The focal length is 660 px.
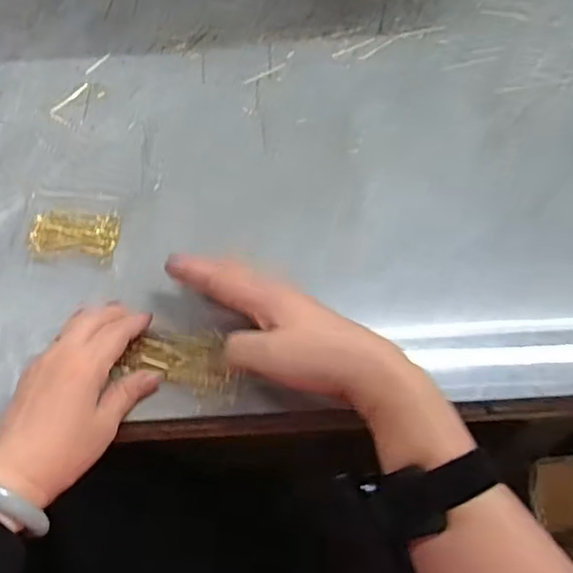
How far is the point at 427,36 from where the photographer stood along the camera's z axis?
737 mm

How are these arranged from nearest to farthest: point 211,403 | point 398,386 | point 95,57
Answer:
point 398,386
point 211,403
point 95,57

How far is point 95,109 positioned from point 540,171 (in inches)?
15.57

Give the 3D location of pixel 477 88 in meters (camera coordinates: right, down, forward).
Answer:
(0.173, -0.188, 0.682)

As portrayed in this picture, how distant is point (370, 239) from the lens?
0.541m

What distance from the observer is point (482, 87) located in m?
0.683

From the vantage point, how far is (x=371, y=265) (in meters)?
0.529

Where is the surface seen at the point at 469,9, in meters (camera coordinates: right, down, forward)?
(0.187, -0.299, 0.773)

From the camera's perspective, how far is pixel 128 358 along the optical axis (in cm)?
43.9

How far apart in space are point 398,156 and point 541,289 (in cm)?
16.4

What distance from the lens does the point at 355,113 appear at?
2.090ft

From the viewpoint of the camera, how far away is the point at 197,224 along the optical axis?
0.529 m

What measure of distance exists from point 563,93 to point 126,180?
16.90 inches

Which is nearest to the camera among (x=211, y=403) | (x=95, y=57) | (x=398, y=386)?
(x=398, y=386)

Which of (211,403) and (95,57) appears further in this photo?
(95,57)

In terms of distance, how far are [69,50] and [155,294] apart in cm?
32.6

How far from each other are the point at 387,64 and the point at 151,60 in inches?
9.23

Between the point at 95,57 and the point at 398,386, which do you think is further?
the point at 95,57

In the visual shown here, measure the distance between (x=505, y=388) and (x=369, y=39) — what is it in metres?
0.414

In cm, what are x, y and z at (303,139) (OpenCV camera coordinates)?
(1.0, -13.2, 61.0)

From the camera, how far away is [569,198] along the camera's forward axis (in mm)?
593

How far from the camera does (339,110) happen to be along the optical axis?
25.14 inches
